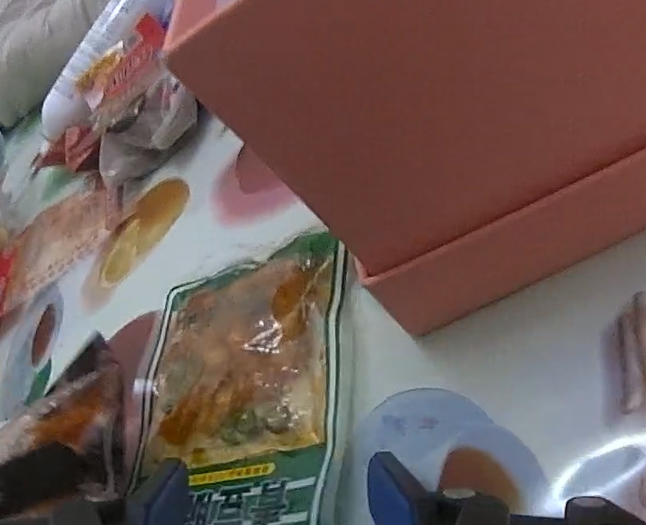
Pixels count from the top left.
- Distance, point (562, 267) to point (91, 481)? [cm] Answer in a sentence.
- It's about 17.6 centimeters.
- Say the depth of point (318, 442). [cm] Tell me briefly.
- Estimated at 17.8 centimeters.
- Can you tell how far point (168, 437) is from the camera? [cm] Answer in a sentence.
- The camera is 21.3 centimeters from point (168, 437).
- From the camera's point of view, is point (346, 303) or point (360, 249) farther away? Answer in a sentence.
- Point (346, 303) is farther.
